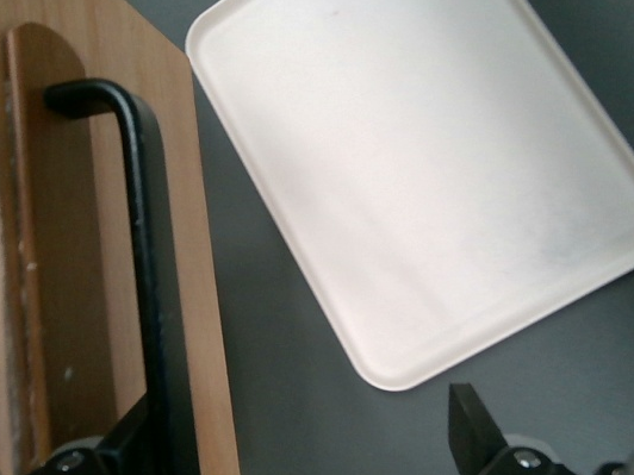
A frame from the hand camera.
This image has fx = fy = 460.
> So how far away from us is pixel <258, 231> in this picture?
41.4 cm
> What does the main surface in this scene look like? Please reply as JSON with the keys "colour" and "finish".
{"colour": "dark grey", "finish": "smooth and plain"}
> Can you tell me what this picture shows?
A wrist or gripper camera looks down at a pale, round-cornered tray on a dark grey surface, next to a wooden piece with a black bar handle, with black gripper parts at the bottom edge.
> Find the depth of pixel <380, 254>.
38.3 cm
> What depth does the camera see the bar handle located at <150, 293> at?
12.9 cm
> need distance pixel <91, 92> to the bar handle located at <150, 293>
6.9 cm
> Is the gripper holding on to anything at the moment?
No, nothing that can be seen
